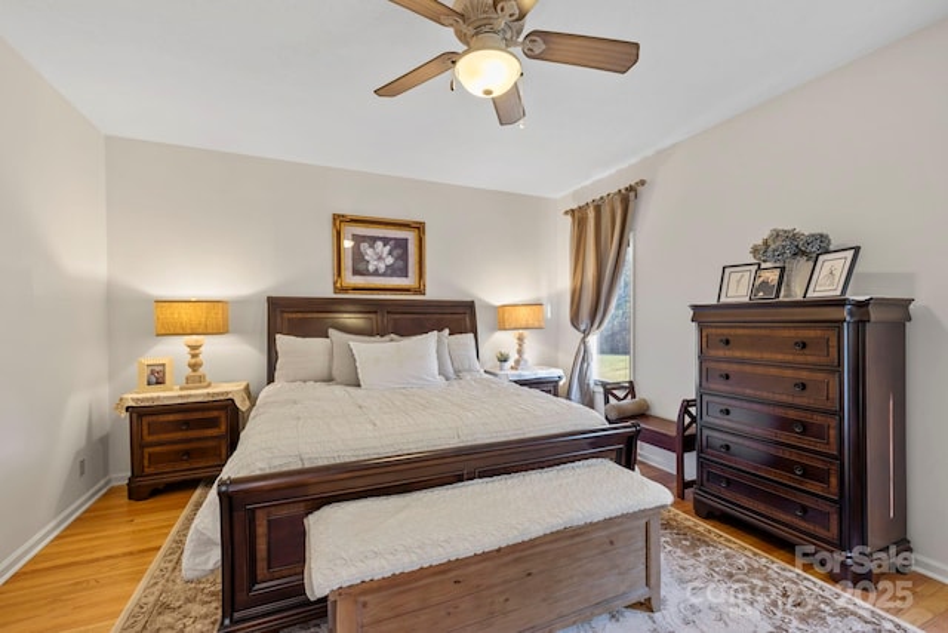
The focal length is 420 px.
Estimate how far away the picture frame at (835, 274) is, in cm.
225.8
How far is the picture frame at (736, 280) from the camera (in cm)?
275.6
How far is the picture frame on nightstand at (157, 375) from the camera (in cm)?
321.3
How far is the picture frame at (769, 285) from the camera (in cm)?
250.2
